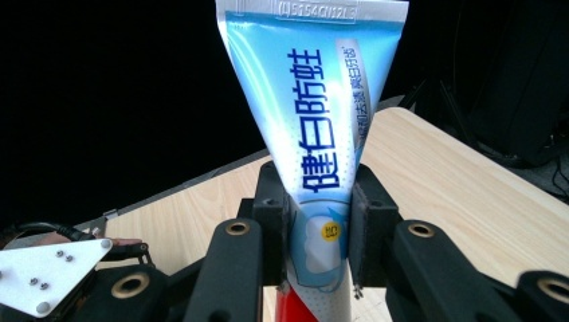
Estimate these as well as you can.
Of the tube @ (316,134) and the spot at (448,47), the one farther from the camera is the spot at (448,47).
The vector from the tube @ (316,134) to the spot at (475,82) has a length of 134.7 cm.
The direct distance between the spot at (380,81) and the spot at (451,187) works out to 32.8 cm.
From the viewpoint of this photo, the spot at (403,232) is 6.7 cm away.
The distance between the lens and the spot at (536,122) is 103.4 cm.
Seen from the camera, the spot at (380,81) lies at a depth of 9.1 cm.
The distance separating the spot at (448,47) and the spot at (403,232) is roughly 134.4 cm.
